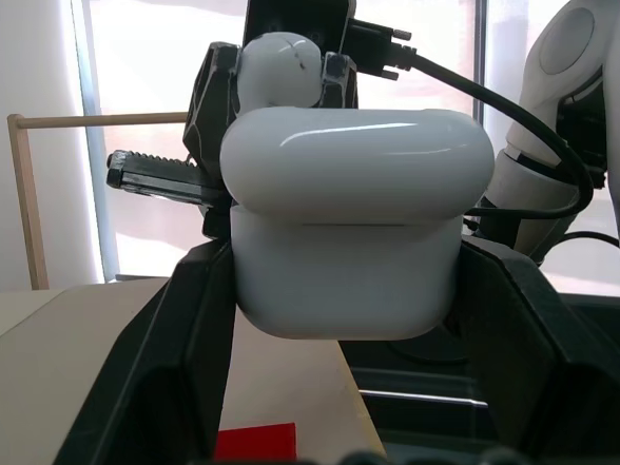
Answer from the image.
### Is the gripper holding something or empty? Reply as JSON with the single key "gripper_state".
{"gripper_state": "holding something"}

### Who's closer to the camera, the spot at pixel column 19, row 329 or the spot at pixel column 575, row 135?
The spot at pixel column 575, row 135.

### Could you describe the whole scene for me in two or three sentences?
A glossy white object with rounded edges is held up close to the camera between two dark gripper fingers. Behind it are black and white robot arm parts with a black cable, in front of a bright window. Below are a light tan surface with a red patch on it and a darker area to the right, and a wooden frame stands at the left.

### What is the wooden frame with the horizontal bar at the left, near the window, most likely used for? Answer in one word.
Hanging

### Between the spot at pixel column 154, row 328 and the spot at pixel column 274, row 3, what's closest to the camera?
The spot at pixel column 154, row 328.

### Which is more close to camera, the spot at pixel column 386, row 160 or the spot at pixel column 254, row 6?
The spot at pixel column 386, row 160.

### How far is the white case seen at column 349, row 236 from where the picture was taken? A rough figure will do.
8 centimeters.

